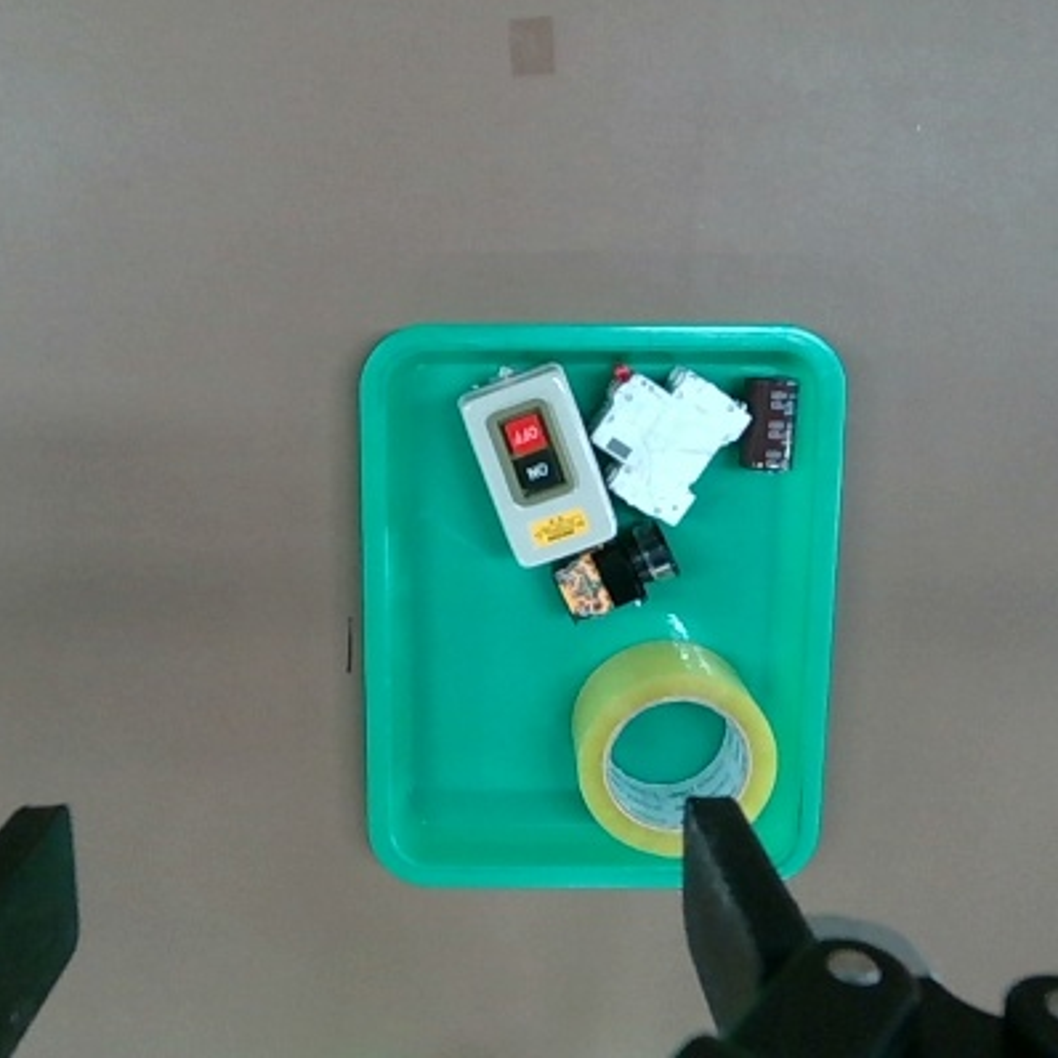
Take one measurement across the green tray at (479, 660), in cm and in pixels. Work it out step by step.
Actual size ≈ 26.5 cm
Edges: (365, 606), (833, 606)
Apparent size = 833 - 365 = 468 px
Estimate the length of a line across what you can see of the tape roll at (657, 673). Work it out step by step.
Actual size ≈ 10.7 cm
Edges: (581, 786), (756, 702)
Apparent size = sqrt((756 - 581)^2 + (786 - 702)^2) = 194 px
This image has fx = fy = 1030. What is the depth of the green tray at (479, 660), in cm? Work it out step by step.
Distance from the camera = focal length * actual size / apparent size = 1030 * 26.5 / 468 = 58.3 cm
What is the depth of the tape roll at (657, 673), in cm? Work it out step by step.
Distance from the camera = focal length * actual size / apparent size = 1030 * 10.7 / 194 = 56.8 cm
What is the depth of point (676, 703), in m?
0.615
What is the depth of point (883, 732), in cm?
61.7
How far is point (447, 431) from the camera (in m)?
0.588
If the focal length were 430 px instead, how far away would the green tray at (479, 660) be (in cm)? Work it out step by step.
Distance from the camera = focal length * actual size / apparent size = 430 * 26.5 / 468 = 24.3 cm
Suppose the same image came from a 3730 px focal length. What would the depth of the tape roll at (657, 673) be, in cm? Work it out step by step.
Distance from the camera = focal length * actual size / apparent size = 3730 * 10.7 / 194 = 205.7 cm
